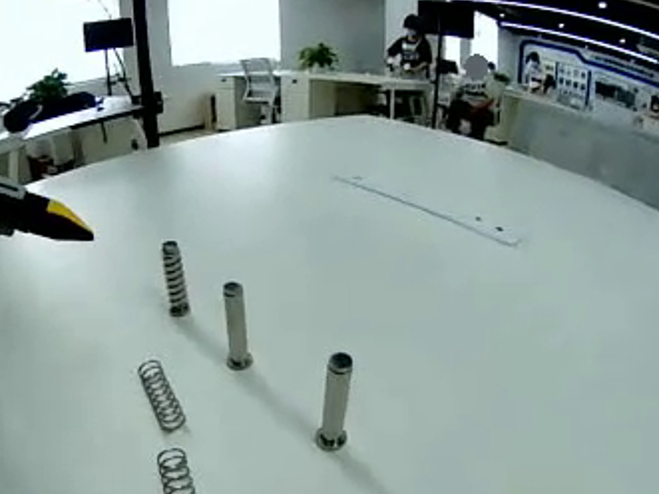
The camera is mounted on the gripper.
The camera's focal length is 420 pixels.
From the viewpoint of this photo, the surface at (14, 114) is 1.70m away.
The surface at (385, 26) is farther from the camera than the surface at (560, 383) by 5.65m.
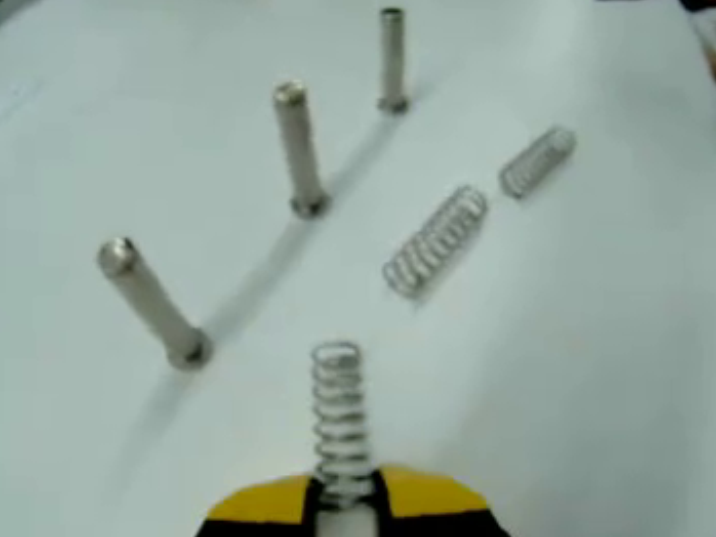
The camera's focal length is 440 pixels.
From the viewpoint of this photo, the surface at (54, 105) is 0.28m away.
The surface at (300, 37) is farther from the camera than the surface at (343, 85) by 0.05m.
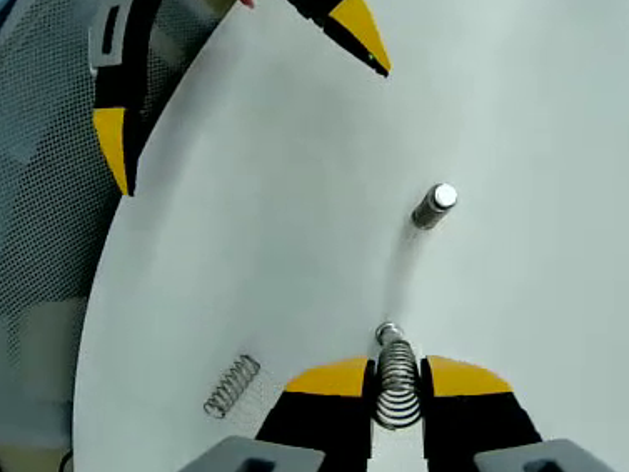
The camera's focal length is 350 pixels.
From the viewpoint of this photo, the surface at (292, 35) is 0.26m away.
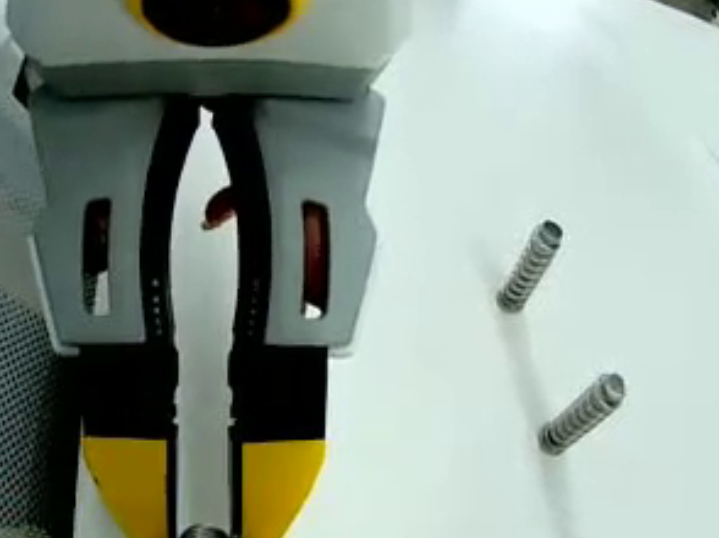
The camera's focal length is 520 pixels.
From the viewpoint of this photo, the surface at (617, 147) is 0.41m away.
